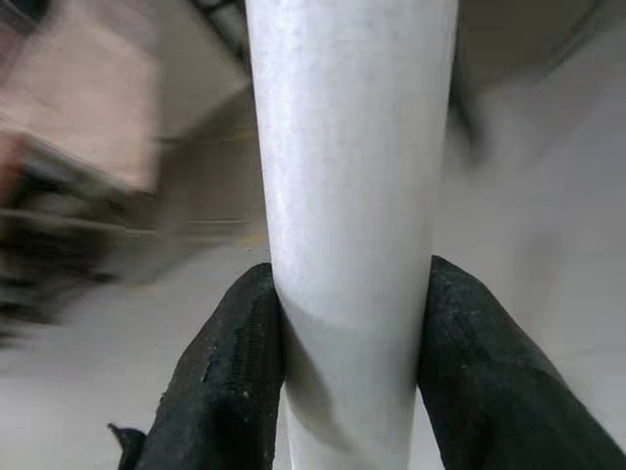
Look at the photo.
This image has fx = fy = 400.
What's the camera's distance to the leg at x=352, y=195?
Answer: I'd estimate 6.3 centimeters.
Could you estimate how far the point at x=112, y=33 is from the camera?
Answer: Its depth is about 86.2 centimeters.
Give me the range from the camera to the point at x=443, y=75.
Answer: That's 6.3 centimeters.
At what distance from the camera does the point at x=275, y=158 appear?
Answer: 6.7 centimeters from the camera.
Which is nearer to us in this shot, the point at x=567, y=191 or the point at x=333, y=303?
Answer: The point at x=333, y=303, I think.
